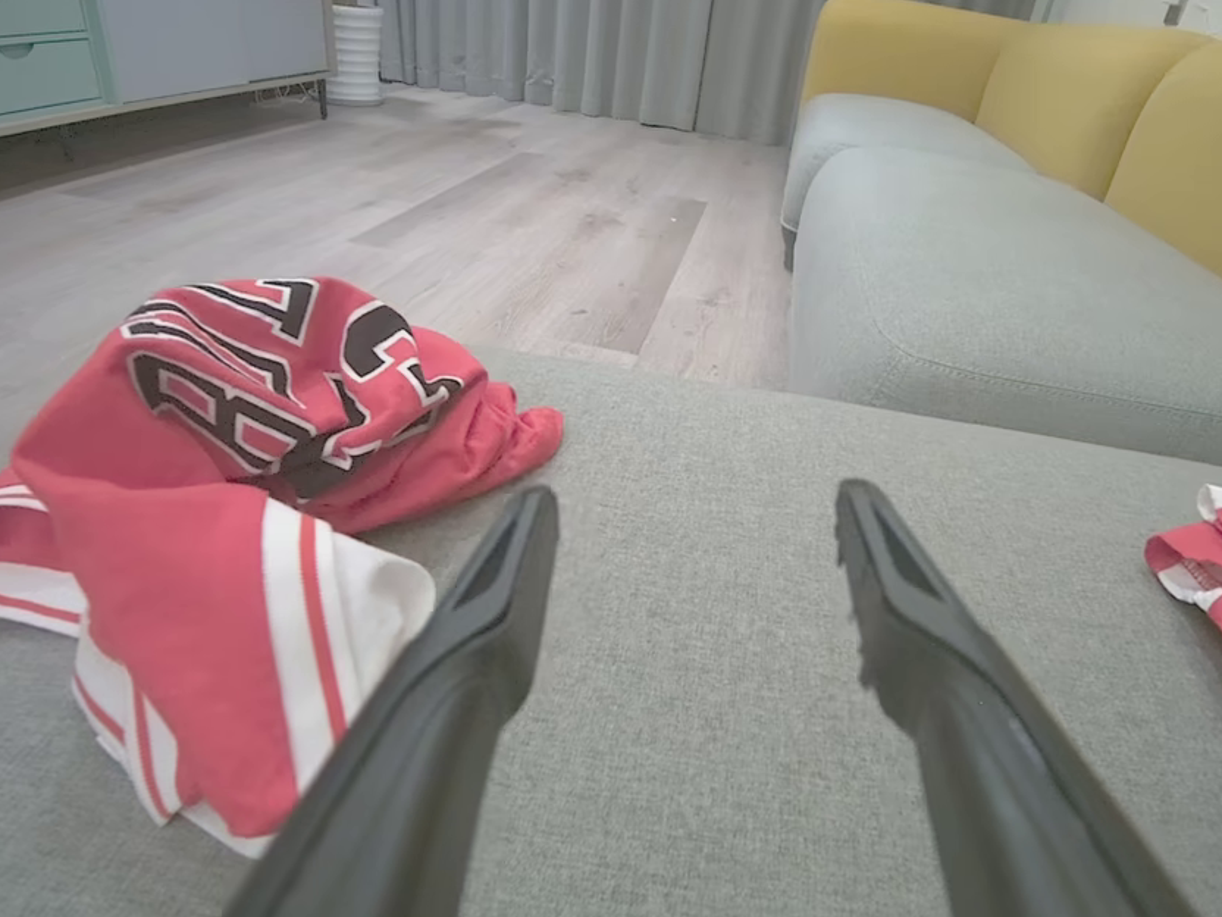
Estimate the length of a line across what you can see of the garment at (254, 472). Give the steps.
Real span ≈ 15.8 cm
Edge pixels: (81, 708), (380, 302)
Span in pixels = √((380 − 81)² + (708 − 302)²) = 504 px
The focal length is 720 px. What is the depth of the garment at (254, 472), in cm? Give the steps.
Depth = focal length × real span ÷ span in pixels = 720 × 15.8 ÷ 504 = 22.6 cm
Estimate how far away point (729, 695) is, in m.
0.234
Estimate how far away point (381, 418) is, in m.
0.255
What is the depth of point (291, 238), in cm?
155.8
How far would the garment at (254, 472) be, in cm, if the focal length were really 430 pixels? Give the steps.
Depth = focal length × real span ÷ span in pixels = 430 × 15.8 ÷ 504 = 13.5 cm
